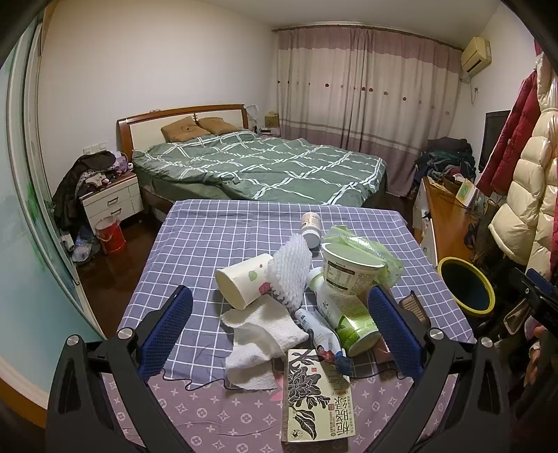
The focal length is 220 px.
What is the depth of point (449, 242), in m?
0.815
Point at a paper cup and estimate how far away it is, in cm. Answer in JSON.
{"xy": [241, 282], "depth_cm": 28.5}
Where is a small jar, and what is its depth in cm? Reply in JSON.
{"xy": [310, 225], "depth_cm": 44.3}
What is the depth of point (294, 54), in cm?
259.1
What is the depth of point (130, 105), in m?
1.538
